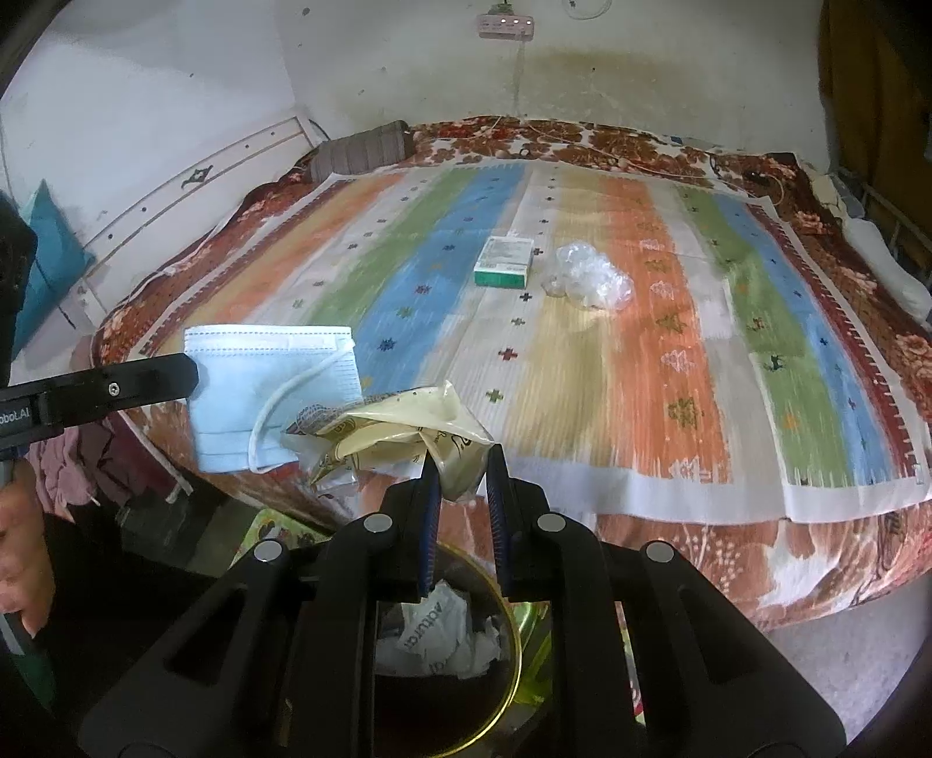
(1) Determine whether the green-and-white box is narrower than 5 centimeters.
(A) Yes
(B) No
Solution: (B) No
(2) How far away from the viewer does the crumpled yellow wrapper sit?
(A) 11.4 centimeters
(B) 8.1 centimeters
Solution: (A) 11.4 centimeters
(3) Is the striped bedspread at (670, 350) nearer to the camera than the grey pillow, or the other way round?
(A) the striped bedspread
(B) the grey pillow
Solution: (A) the striped bedspread
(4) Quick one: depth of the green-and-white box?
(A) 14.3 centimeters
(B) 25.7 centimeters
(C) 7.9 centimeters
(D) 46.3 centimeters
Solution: (D) 46.3 centimeters
